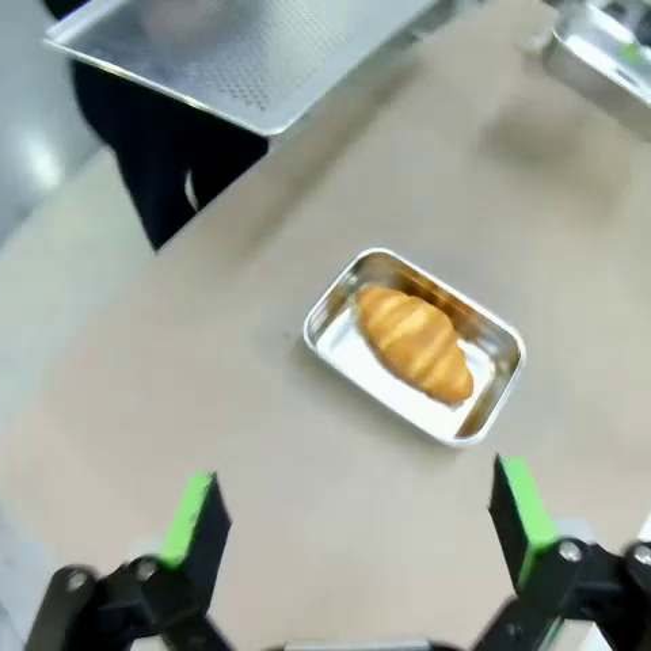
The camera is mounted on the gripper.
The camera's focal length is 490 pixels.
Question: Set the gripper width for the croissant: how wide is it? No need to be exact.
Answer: 7 cm

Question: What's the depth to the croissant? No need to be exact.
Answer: 45 cm

